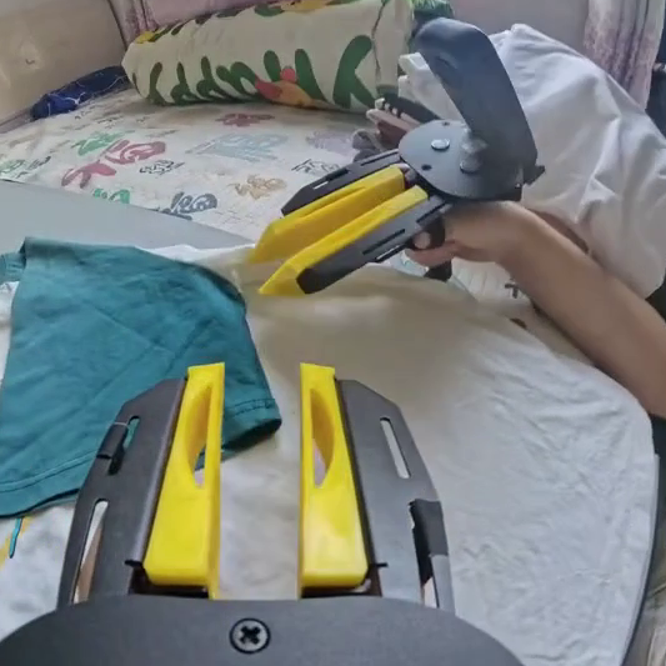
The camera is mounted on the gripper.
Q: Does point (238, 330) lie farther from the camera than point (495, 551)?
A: yes
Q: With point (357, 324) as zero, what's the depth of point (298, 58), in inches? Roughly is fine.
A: 17
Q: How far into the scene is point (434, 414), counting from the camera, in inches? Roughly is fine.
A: 10
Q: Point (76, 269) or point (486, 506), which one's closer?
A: point (486, 506)
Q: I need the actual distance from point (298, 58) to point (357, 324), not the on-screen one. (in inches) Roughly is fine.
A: 32
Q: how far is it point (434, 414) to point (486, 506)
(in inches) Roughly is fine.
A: 3
